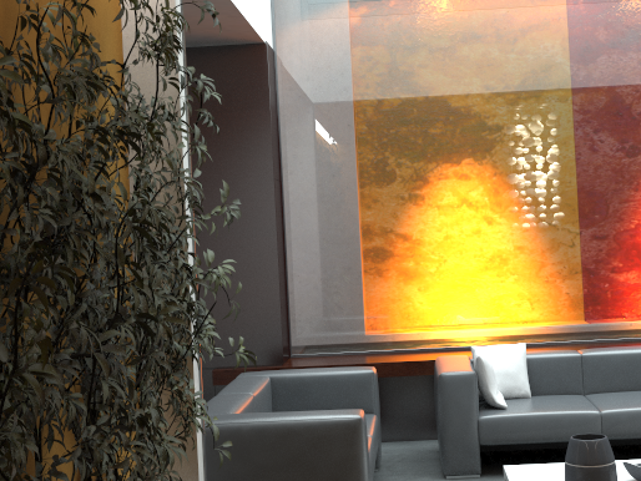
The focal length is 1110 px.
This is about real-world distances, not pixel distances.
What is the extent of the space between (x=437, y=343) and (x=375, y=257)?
2.69 ft

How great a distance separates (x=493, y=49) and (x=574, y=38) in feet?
2.09

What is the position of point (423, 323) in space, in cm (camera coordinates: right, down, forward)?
(80, 65, 861)

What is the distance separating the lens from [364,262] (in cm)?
865

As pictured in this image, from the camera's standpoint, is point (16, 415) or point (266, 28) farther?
point (266, 28)

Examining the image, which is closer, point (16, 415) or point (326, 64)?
point (16, 415)

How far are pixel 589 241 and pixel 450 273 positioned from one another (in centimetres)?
110

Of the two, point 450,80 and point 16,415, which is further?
point 450,80

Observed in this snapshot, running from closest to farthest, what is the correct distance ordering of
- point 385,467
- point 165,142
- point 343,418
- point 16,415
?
point 16,415, point 165,142, point 343,418, point 385,467

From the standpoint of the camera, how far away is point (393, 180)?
28.3ft

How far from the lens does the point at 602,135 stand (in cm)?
848

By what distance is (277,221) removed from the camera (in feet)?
27.4

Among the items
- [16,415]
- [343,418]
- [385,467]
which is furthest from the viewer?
[385,467]

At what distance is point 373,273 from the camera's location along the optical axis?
864 centimetres

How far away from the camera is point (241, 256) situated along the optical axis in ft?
27.0

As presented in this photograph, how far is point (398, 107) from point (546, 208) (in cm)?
140

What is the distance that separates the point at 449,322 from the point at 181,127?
408cm

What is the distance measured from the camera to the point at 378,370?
8.07 m

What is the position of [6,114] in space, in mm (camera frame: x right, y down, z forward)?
(-750, -304, 2682)

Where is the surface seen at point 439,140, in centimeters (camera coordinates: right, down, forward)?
(93, -78, 859)

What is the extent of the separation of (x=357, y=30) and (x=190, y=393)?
182 inches

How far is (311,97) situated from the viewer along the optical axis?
8.67 m

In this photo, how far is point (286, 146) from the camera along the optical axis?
28.5 feet
